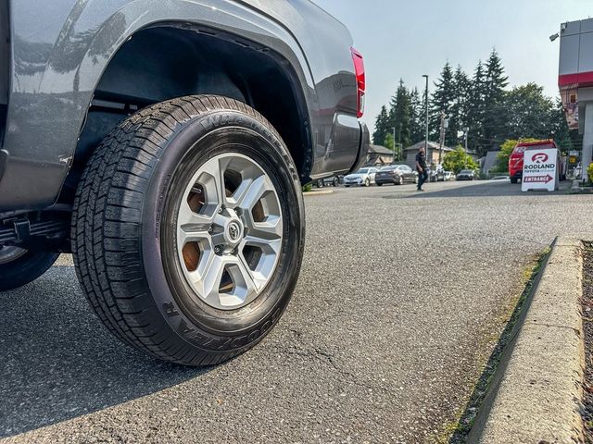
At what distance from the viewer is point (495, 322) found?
2109 millimetres

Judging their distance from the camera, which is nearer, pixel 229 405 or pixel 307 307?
pixel 229 405

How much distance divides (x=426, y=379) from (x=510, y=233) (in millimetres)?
3557

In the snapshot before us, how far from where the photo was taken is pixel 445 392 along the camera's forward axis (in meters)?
1.49

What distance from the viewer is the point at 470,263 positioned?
3.32 meters

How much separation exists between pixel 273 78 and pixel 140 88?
677mm

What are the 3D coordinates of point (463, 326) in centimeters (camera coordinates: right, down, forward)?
(83, 52, 208)

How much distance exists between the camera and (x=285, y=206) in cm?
201

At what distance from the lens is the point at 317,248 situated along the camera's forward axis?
162 inches

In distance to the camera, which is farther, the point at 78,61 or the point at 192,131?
the point at 192,131

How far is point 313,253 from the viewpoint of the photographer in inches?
152

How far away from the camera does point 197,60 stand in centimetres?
203

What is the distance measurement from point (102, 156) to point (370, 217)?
18.0 feet

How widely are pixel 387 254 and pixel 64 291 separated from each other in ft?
8.21

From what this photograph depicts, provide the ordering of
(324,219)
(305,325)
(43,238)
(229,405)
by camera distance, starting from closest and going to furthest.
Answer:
1. (229,405)
2. (43,238)
3. (305,325)
4. (324,219)

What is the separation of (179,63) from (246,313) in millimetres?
1234

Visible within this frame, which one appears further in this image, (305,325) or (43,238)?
(305,325)

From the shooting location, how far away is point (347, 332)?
1.99 meters

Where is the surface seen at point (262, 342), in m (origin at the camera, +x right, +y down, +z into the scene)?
(-0.15, 0.55, 1.91)

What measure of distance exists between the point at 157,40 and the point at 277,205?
35.5 inches

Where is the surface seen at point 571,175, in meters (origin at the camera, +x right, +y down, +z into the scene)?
(21.88, -3.73, 33.22)

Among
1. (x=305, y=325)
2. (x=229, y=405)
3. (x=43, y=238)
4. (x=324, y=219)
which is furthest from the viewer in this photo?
(x=324, y=219)

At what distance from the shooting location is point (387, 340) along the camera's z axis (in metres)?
1.90
